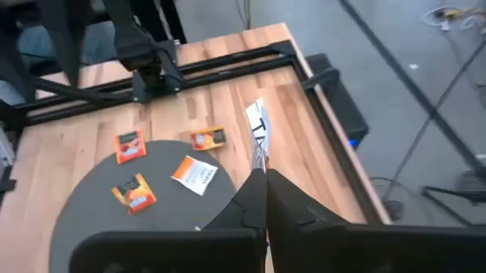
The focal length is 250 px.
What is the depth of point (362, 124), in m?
0.945
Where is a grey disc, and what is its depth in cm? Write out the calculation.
Position in the image: (93, 214)
Opposite edges: (56, 224), (223, 169)
Span in the image = sqrt((223 - 56)**2 + (224 - 169)**2) = 176 px
True span ~ 35.4 cm
Depth = focal length * true span / span in the image = 250 * 35.4 / 176 = 50.3 cm
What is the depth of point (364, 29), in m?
1.918
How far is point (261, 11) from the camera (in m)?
2.148
